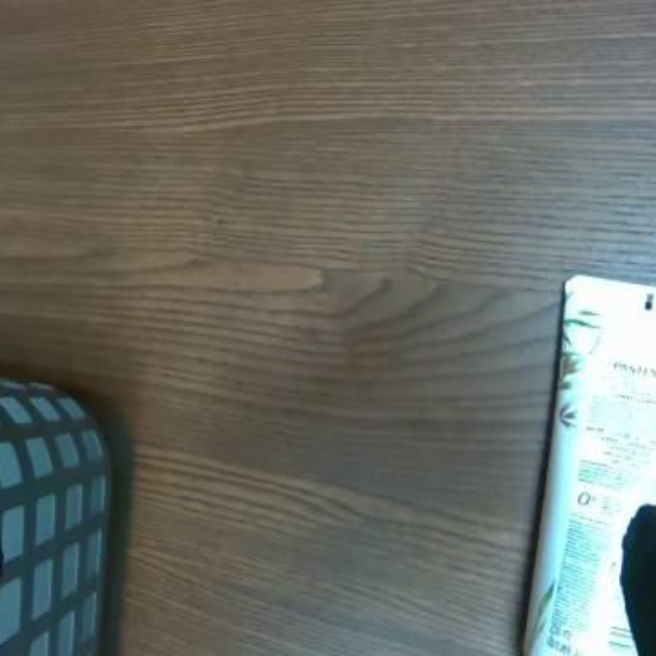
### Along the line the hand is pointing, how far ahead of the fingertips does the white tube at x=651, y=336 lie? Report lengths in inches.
7.1 in.

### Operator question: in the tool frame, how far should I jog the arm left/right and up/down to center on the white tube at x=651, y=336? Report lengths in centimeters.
Right: 16.6 cm, then down: 5.3 cm.

